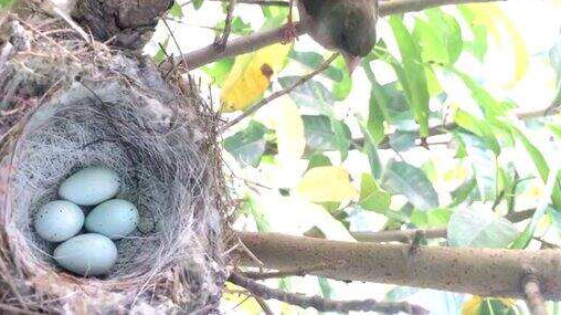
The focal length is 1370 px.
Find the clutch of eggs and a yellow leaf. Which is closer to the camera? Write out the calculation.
Clutch of eggs: pixel (95, 222), depth ≈ 49.3 cm
Yellow leaf: pixel (512, 31), depth ≈ 57.6 cm
Comparison: 49.3 < 57.6
Closer to the camera: clutch of eggs
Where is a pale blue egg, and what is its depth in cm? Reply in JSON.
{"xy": [86, 254], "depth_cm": 47.0}
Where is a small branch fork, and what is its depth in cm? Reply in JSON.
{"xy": [281, 92], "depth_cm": 49.4}
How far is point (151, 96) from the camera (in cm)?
47.1
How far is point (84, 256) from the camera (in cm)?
47.0
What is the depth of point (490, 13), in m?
0.58
